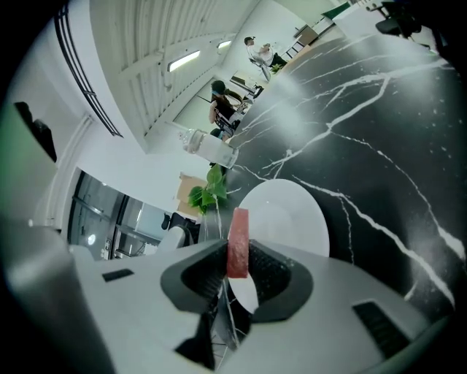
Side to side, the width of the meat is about 1.9 cm.
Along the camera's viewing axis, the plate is 9.8 cm out.
